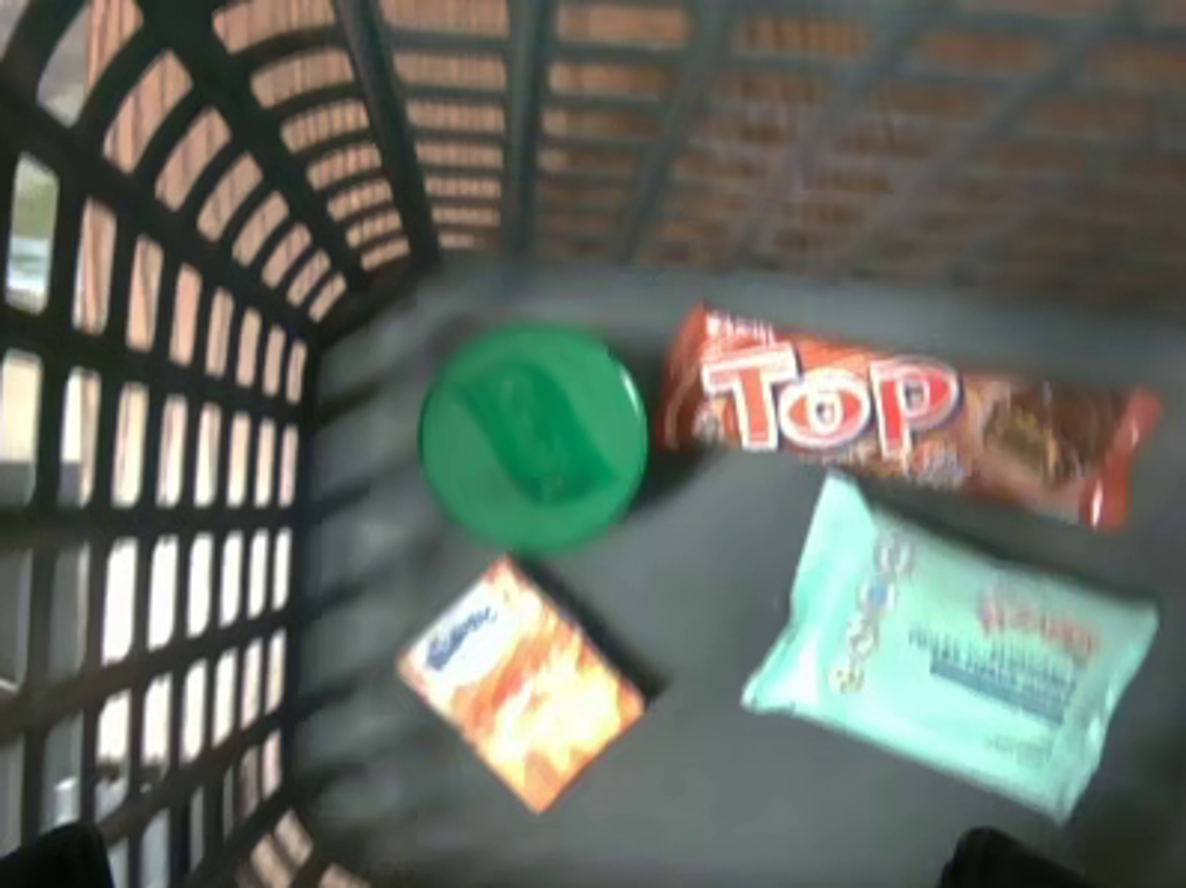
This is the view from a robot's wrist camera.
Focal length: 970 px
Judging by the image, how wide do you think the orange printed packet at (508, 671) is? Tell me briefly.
It's about 0.070 m across.
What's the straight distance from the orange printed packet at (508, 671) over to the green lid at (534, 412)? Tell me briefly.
approx 0.101 m
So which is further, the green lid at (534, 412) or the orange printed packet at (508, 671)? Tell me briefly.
The orange printed packet is the more distant one.
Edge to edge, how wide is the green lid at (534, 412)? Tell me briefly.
My estimate is 0.062 m.
